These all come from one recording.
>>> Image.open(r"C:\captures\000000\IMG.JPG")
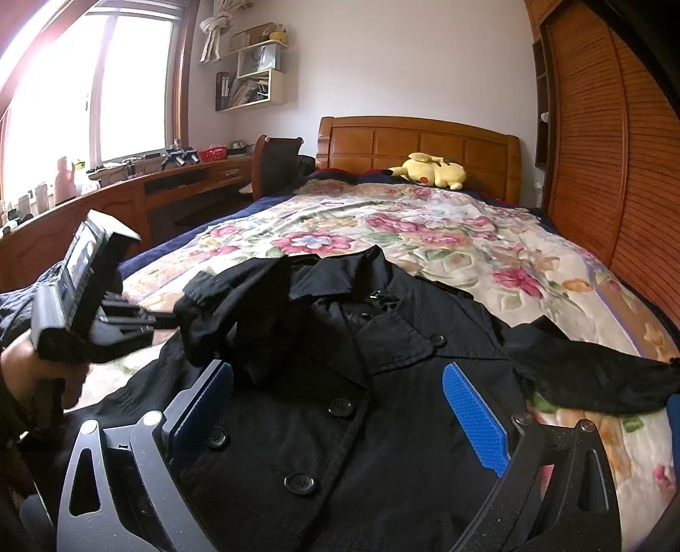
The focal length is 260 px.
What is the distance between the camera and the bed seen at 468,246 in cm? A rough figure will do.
Roughly 68 cm from the viewpoint.
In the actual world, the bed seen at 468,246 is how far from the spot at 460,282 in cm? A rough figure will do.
Close to 25 cm.
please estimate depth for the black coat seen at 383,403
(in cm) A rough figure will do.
Looks like 25 cm.
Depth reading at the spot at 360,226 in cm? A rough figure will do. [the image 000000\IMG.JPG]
The camera is 82 cm from the spot at 360,226.
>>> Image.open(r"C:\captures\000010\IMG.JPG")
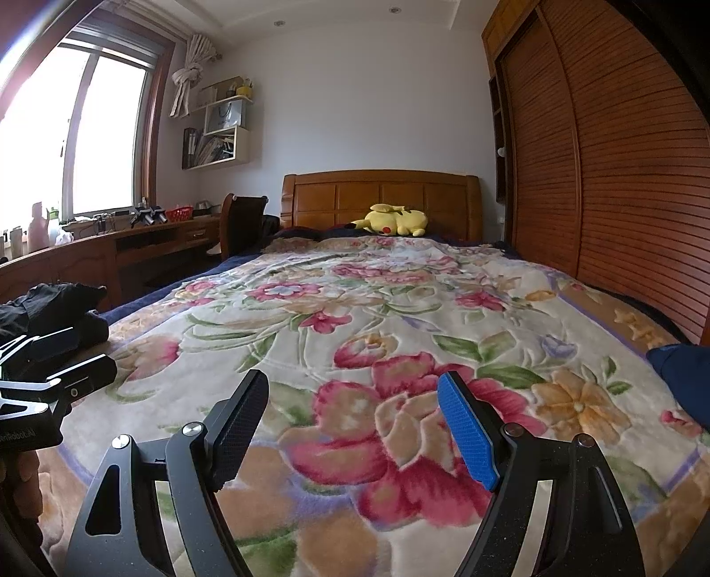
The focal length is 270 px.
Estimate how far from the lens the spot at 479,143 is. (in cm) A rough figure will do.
Roughly 155 cm.
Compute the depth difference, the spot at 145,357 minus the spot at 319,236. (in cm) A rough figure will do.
About -126 cm.
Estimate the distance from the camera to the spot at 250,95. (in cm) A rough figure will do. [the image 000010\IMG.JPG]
Roughly 161 cm.
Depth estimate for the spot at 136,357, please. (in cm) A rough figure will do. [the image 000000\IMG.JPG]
It's 29 cm away.
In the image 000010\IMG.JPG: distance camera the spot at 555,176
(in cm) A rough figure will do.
It's about 88 cm away.
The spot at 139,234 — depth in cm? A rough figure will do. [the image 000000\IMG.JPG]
Roughly 99 cm from the viewpoint.
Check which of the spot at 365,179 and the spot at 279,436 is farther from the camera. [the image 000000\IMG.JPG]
Farther: the spot at 365,179
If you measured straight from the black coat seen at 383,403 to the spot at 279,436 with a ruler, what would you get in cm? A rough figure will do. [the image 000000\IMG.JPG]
My estimate is 11 cm.
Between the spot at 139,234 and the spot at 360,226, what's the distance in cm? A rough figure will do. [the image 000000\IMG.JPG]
roughly 106 cm
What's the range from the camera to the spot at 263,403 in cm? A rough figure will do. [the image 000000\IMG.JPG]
It's 24 cm away.
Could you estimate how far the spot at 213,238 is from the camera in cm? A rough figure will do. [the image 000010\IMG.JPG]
The camera is 170 cm from the spot at 213,238.
